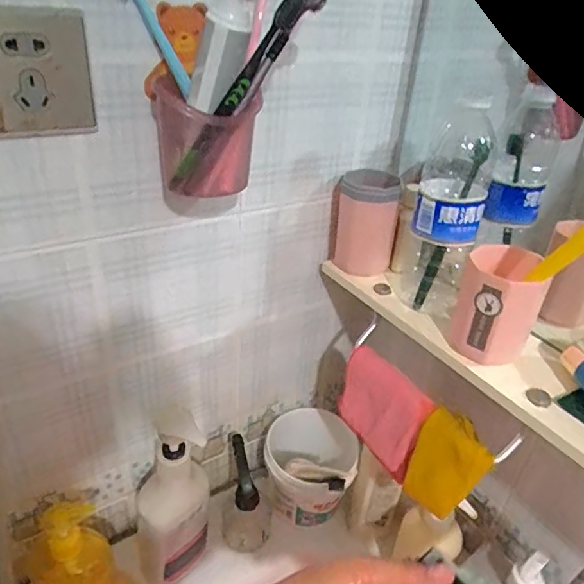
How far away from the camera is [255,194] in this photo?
0.517 metres

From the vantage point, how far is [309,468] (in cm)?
63.4

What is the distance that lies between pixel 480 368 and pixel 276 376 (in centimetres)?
30.9

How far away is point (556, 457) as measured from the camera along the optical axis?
539 millimetres

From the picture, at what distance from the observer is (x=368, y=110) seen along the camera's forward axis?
1.770 ft

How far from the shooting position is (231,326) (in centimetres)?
59.5

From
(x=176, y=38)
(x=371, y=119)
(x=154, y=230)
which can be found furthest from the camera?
(x=371, y=119)

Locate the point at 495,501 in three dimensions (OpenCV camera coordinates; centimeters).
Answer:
(24.5, 25.2, 60.4)

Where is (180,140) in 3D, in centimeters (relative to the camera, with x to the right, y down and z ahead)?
(-8.8, -11.9, 39.6)

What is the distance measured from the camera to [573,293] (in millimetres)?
491

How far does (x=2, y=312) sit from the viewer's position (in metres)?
0.447

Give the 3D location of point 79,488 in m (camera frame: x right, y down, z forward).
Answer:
(-0.251, 0.233, 0.594)

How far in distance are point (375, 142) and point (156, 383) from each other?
1.216 feet

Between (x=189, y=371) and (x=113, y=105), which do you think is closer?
(x=113, y=105)

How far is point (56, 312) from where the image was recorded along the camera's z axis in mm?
471

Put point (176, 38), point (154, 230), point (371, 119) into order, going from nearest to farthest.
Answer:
point (176, 38) → point (154, 230) → point (371, 119)

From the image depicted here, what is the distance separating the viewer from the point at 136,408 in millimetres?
582

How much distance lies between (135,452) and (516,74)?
66.8 centimetres

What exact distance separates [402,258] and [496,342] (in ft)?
0.542

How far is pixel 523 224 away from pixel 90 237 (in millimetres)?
429

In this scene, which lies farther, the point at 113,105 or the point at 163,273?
the point at 163,273

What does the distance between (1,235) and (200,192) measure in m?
0.166

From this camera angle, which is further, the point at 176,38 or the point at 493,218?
the point at 493,218
